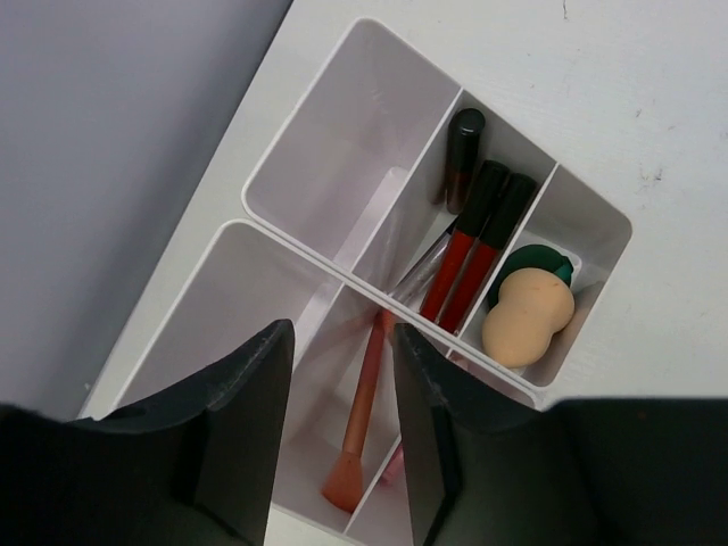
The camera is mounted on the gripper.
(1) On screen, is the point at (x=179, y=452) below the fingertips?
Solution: Yes.
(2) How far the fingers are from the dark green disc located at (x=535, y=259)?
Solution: 14.0 cm from the fingertips.
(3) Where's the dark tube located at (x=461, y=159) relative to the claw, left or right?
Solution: The dark tube located at (x=461, y=159)? right.
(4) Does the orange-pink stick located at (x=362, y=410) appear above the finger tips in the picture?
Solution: No.
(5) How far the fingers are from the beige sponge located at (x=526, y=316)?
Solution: That's about 10.7 cm.
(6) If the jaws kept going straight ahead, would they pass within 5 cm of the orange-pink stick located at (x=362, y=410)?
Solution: no
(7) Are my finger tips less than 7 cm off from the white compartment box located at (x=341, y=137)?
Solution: no
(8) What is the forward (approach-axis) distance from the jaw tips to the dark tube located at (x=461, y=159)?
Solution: Close to 9.9 cm.
